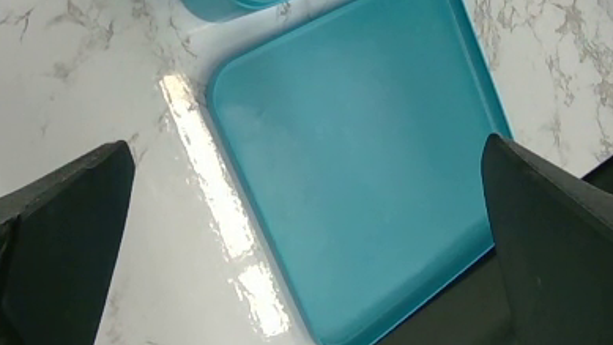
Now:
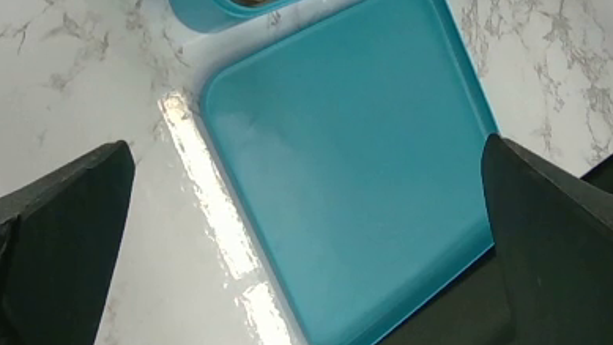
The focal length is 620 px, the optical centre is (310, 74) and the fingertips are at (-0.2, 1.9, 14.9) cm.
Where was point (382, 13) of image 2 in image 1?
[393, 4]
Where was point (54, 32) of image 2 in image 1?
[58, 19]
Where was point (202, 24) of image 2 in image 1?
[210, 13]
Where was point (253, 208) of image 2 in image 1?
[259, 202]
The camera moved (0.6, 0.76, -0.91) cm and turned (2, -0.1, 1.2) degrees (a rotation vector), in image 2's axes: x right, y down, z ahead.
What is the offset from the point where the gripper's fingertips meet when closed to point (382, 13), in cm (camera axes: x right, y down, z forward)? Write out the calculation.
Match in image 1: (393, 4)
Lens distortion: small
Without the rotation = (393, 4) rotated by (-2, 0.1, -1.2) degrees = (393, 24)
Disparity in x = 393 - 382 = 11 px
Pixels from centre = 393 - 310 = 83 px
Depth = (focal length * move right - pixels from centre * move ahead) / disparity = (620 * 0.6 - 83 * (-0.91)) / 11 = (372 - (-75.53)) / 11 = 447.53 / 11 = 40.7 cm
Right of the camera = (x - centre x) * depth / focal length = (382 - 310) * 40.7 / 620 = 4.7 cm
Down from the camera = (y - centre y) * depth / focal length = (13 - 74) * 40.7 / 620 = -4.0 cm
Offset = (right, down, depth) - fingertips = (4.7, -4.0, 40.7) - (-0.2, 1.9, 14.9) = (4.9, -5.9, 25.8) cm
If I closed now, would that point be between the fingertips? no
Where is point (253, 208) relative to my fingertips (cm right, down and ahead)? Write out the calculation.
Match in image 1: (259, 202)
Lens distortion: small
Without the rotation = (259, 202) rotated by (-2, 0.1, -1.2) degrees = (263, 226)
Disparity in y = 226 - 208 = 18 px
Pixels from centre = 226 - 74 = 152 px
Depth = (focal length * move down - pixels from centre * move ahead) / disparity = (620 * 0.76 - 152 * (-0.91)) / 18 = (471.2 - (-138.32)) / 18 = 609.52 / 18 = 33.9 cm
Right of the camera = (x - centre x) * depth / focal length = (253 - 310) * 33.9 / 620 = -3.1 cm
Down from the camera = (y - centre y) * depth / focal length = (208 - 74) * 33.9 / 620 = 7.3 cm
Offset = (right, down, depth) - fingertips = (-3.1, 7.3, 33.9) - (-0.2, 1.9, 14.9) = (-2.9, 5.4, 19.0) cm
If I closed now, would that point be between the fingertips? no
